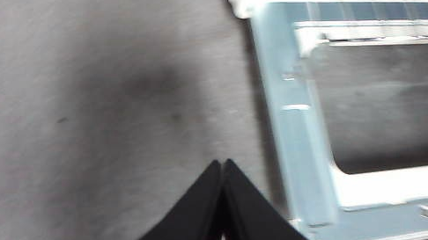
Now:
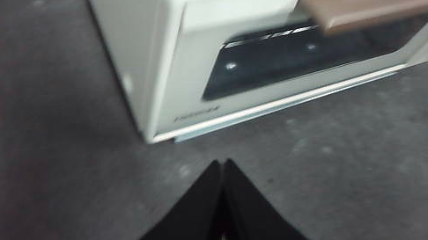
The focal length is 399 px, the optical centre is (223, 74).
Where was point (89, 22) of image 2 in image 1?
out of view
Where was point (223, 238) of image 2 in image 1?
on the gripper
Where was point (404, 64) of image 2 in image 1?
out of view
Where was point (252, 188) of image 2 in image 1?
on the gripper
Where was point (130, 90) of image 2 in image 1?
out of view
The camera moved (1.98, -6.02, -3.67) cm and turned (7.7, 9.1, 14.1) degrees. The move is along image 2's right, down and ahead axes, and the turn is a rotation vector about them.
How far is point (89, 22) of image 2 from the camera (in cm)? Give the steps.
Same point in image 1: out of view, so can't triangulate
Estimated depth ≈ 42.9 cm
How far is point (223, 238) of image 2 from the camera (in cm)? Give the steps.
Same point in image 1: it moves with the camera, so can't triangulate
Estimated depth ≈ 11.2 cm
